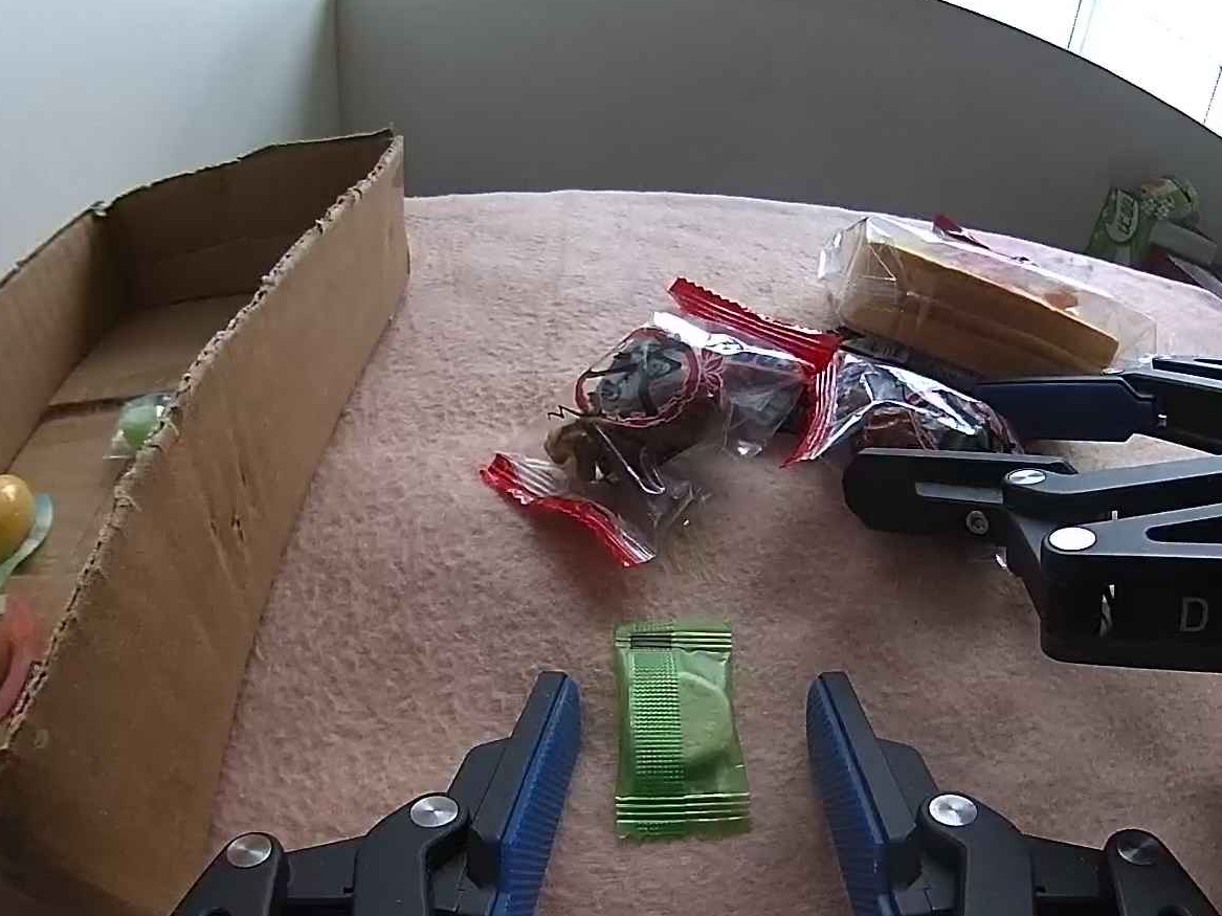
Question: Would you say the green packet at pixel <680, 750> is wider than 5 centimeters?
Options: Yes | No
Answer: No

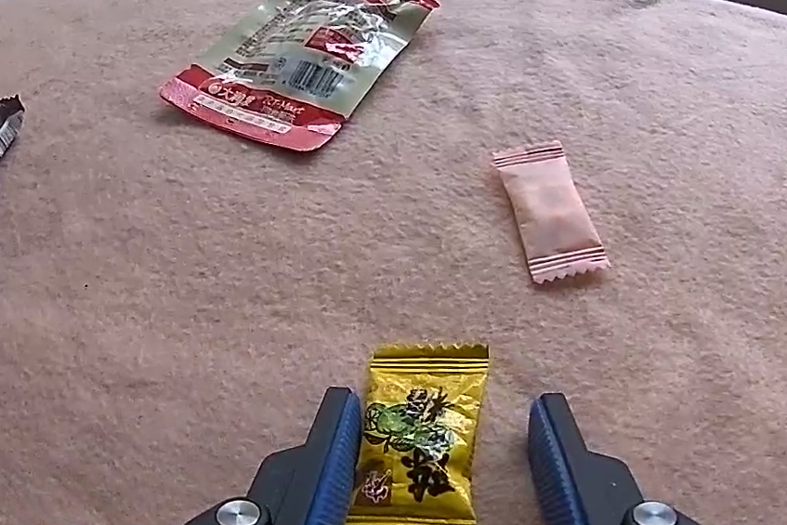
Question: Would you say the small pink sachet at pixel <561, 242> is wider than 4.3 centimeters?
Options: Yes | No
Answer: No

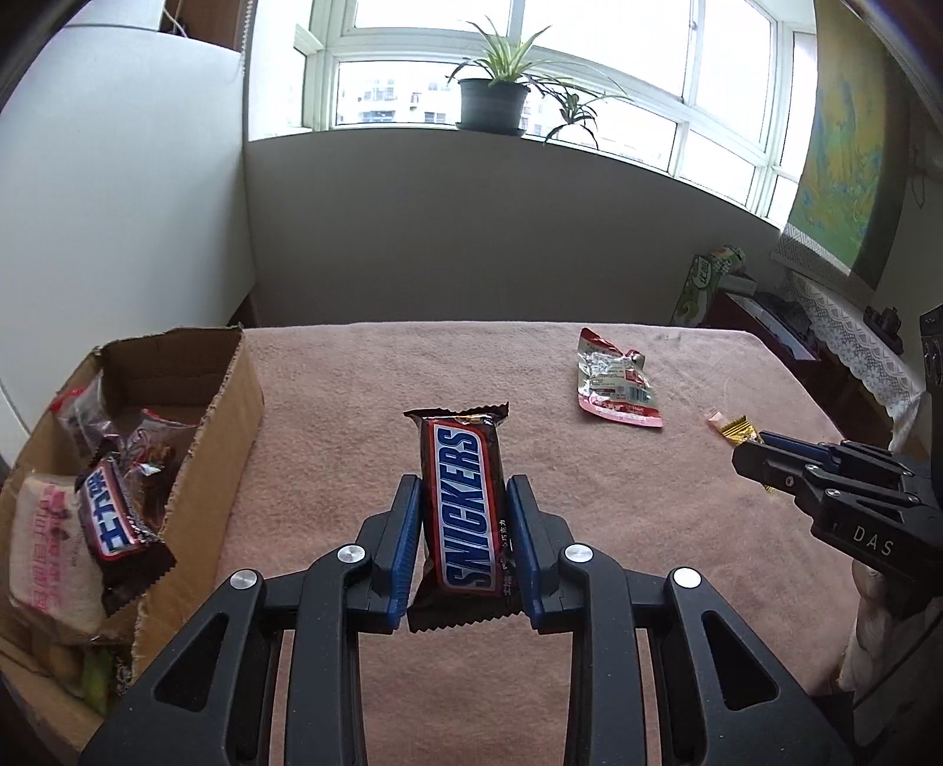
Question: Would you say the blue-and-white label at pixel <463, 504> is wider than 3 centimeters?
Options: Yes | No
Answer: No

